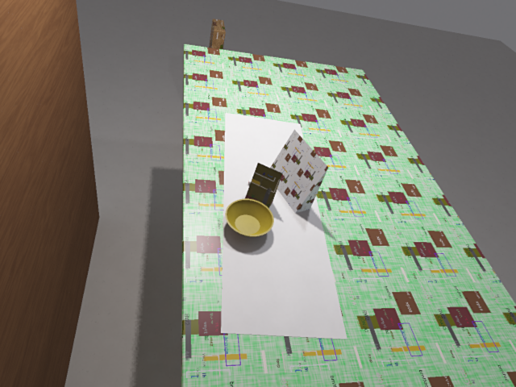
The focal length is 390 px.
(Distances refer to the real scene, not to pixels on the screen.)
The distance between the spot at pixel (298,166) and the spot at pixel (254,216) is 6 inches.
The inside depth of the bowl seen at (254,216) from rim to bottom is 1 inch.
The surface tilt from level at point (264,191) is 72 deg.
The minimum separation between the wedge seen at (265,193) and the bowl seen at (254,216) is 1 inch.
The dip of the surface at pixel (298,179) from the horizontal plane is 71 deg.
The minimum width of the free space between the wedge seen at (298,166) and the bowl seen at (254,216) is 3 inches.
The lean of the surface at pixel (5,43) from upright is 0 deg.
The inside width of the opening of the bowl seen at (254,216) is 4 inches.
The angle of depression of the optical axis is 43 deg.
